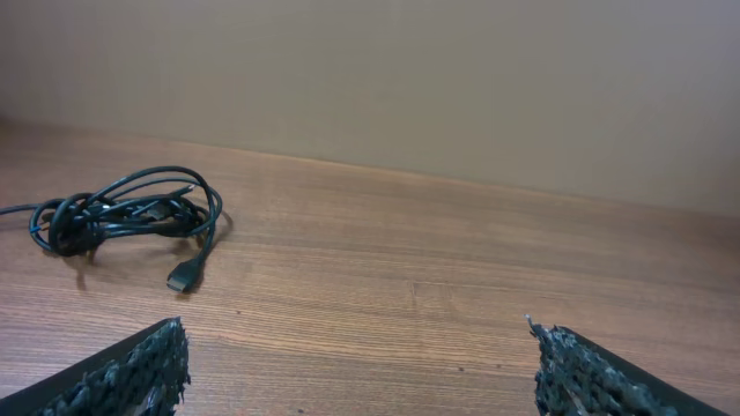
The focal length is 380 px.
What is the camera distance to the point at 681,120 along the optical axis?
0.605 m

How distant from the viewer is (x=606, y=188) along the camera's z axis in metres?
0.666

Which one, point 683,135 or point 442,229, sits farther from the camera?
point 683,135

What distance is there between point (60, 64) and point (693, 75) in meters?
0.949

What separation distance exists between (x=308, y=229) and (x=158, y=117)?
1.119 ft

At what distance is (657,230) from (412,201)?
1.305ft

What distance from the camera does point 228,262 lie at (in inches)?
14.49

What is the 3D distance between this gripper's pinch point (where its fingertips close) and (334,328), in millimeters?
234

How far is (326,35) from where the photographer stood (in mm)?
532

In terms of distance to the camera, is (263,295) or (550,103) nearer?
(263,295)

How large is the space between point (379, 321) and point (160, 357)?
264mm

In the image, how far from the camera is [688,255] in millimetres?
529

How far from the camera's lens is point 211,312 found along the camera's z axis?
31.2 centimetres

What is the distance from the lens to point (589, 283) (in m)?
0.434

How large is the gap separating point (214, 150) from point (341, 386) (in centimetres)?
44.4

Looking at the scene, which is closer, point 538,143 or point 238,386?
point 238,386

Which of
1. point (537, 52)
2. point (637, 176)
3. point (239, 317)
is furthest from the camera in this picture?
point (637, 176)

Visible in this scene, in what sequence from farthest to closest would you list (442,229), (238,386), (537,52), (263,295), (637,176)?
(637,176), (537,52), (442,229), (263,295), (238,386)

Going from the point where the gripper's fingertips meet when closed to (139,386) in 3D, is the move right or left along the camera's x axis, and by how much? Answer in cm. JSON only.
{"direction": "left", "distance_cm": 4.7}

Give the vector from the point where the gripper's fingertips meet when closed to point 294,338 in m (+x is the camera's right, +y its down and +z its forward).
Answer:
(-0.061, 0.070, 0.208)

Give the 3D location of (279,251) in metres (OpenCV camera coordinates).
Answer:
(-0.097, 0.044, 0.397)

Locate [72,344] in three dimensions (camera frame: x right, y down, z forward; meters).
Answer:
(-0.215, 0.098, 0.267)

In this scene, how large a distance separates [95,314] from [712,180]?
0.916 metres

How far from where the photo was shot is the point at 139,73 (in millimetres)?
553

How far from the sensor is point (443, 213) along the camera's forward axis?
52.7 cm

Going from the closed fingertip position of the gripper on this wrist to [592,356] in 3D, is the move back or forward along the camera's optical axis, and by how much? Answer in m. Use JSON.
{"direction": "back", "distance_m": 0.018}

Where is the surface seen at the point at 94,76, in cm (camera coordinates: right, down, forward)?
(-41.2, -19.8, 55.3)
